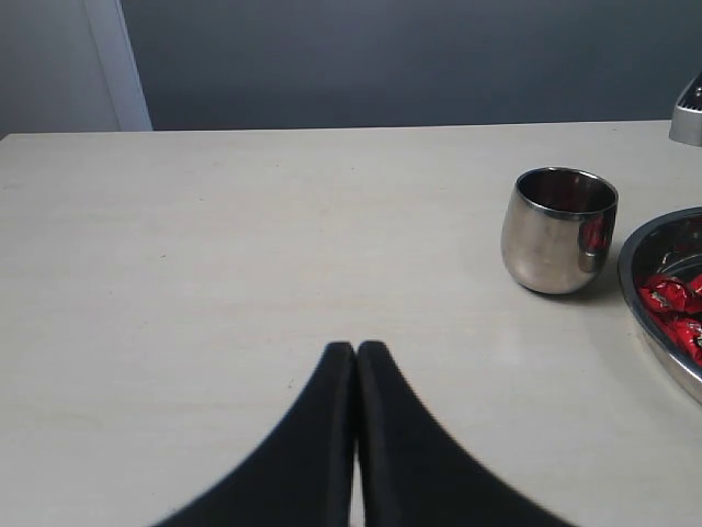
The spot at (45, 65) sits 831 mm from the camera.
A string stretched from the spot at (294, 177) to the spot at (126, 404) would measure 318 mm.
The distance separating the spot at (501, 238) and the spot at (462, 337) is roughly 111 mm.
